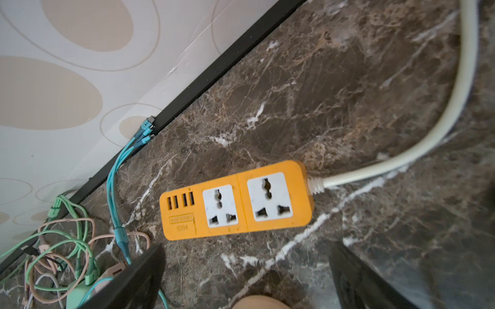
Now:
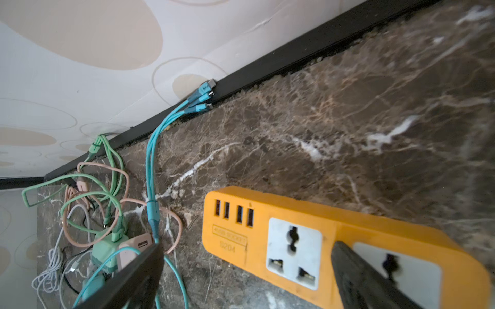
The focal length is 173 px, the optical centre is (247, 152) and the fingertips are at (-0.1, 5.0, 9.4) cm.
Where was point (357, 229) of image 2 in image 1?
[246, 173]
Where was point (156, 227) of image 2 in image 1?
[125, 248]
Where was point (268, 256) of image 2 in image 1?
[207, 218]
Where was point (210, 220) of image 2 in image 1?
[166, 215]
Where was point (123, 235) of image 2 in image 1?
[97, 278]
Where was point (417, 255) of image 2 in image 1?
[272, 172]
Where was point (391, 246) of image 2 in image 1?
[262, 173]
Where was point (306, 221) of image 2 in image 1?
[222, 182]
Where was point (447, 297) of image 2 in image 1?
[290, 186]
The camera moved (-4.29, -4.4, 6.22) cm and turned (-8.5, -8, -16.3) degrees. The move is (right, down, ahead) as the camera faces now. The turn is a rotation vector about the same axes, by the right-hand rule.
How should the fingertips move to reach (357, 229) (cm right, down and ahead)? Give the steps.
Same point in image 1: (246, 173)
Lens distortion: small
Without the rotation = (246, 173) rotated by (8.5, 8, 16.3) degrees = (268, 150)
Parallax in x = 268 − 357 = -89 px
Pixels from centre = 268 − 247 = 21 px
Depth = (focal length × move right − pixels from centre × move ahead) / parallax = (173 × (-4.29) − 21 × 6.22) / (-89) = (-742.17 − 130.62) / (-89) = -872.79 / (-89) = 9.8 cm
Right of the camera ≈ 6.3 cm
Down from the camera ≈ 4.1 cm
From the fingertips = (right, down, depth) − fingertips = (6.3, 4.1, 9.8) − (-0.1, 5.0, 9.4) = (6.4, -0.9, 0.4) cm
Between the fingers? no
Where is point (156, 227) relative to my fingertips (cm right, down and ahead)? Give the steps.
Same point in image 1: (125, 248)
Lens distortion: small
Without the rotation = (125, 248) rotated by (8.5, 8, 16.3) degrees = (148, 182)
Parallax in y = 182 − 227 = -45 px
Pixels from centre = 182 − 152 = 30 px
Depth = (focal length × move down − pixels from centre × move ahead) / parallax = (173 × (-4.4) − 30 × 6.22) / (-45) = (-761.2 − 186.6) / (-45) = -947.8 / (-45) = 21.1 cm
Right of the camera ≈ -11.2 cm
Down from the camera ≈ 8.6 cm
From the fingertips = (right, down, depth) − fingertips = (-11.2, 8.6, 21.1) − (-0.1, 5.0, 9.4) = (-11.1, 3.6, 11.7) cm
Between the fingers? no
